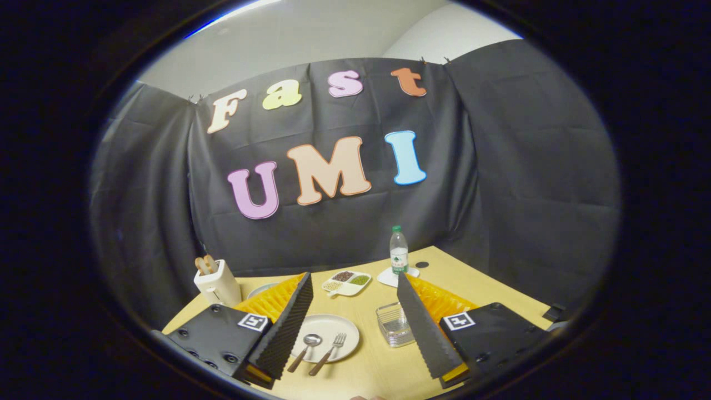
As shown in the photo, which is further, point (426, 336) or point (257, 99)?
point (257, 99)

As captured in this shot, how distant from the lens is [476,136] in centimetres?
74.8

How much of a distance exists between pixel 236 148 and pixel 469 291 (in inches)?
45.11

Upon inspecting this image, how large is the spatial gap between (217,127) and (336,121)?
0.676m

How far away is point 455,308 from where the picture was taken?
0.078m

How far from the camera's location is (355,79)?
27.65 inches

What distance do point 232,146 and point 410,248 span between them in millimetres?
1048

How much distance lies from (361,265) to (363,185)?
0.405 meters

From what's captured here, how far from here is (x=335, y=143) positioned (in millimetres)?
745

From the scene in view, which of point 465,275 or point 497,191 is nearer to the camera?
point 465,275

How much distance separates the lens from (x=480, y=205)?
2.741ft

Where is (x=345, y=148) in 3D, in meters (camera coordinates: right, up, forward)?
(-0.057, 0.295, 0.753)

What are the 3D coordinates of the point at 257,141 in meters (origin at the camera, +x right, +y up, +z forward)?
(-0.475, 0.355, 0.708)

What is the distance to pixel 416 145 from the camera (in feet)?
2.555

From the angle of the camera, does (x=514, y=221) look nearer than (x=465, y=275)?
No

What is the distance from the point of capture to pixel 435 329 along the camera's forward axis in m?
0.060

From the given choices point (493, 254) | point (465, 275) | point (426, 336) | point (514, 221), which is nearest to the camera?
point (426, 336)

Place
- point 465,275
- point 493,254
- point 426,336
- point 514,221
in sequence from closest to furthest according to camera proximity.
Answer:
1. point 426,336
2. point 465,275
3. point 514,221
4. point 493,254

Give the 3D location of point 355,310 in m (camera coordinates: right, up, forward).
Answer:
(-0.011, -0.350, 0.457)

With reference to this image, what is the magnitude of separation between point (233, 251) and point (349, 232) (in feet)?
2.067

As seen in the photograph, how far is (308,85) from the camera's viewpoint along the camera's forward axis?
2.249 feet

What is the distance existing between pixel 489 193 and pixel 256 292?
119.3 cm

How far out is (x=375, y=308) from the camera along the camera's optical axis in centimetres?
45.6
